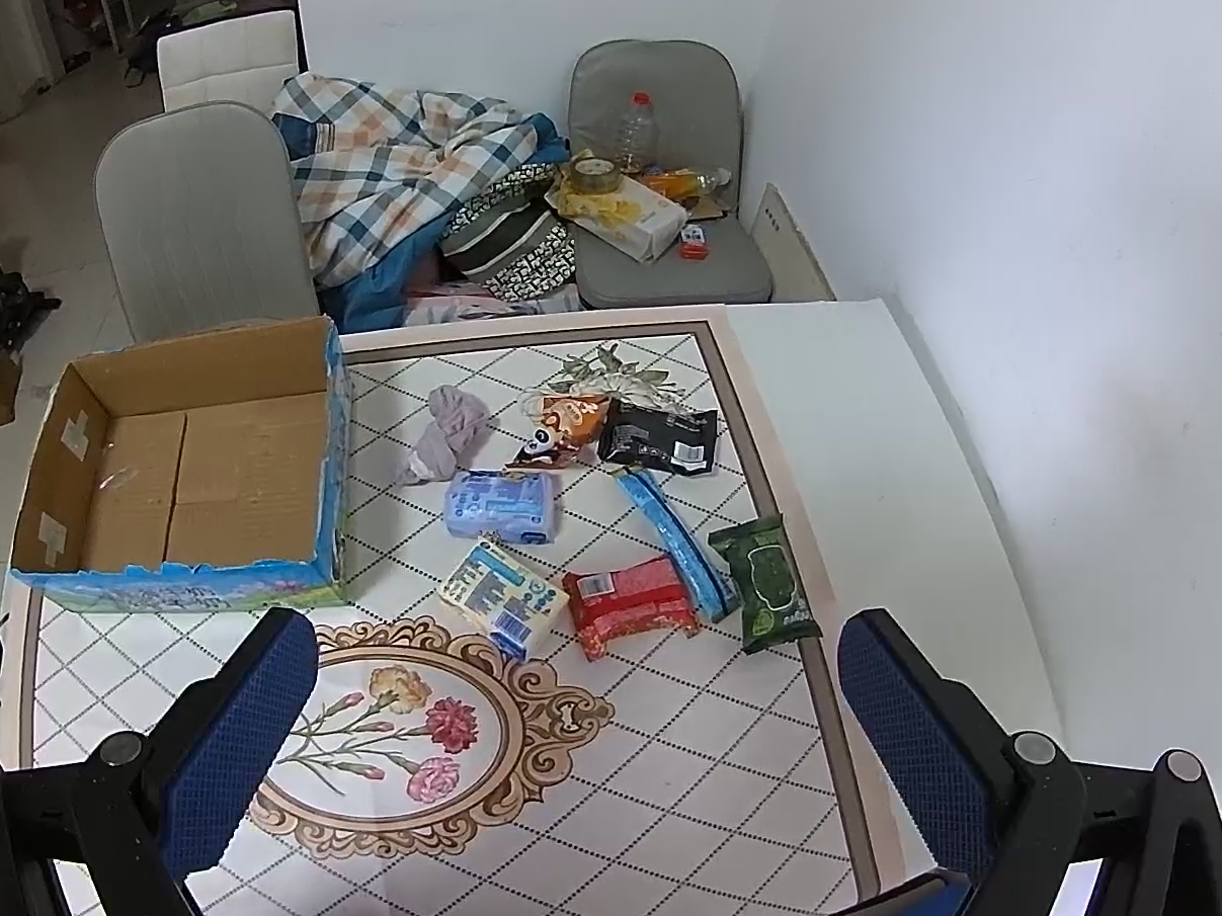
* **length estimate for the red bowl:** No red bowl in this image
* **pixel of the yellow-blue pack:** column 507, row 598
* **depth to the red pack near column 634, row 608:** 51.4 centimetres
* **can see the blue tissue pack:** Yes
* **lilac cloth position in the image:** column 452, row 426
